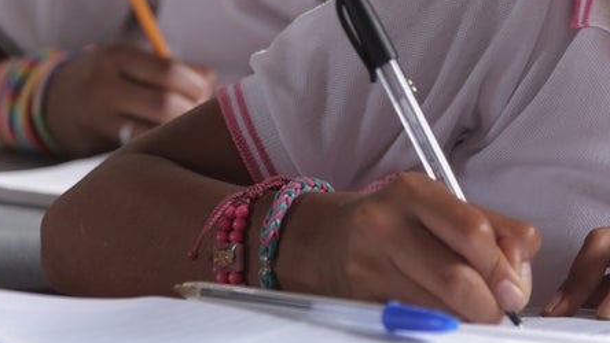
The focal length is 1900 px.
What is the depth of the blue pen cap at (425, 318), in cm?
82.7
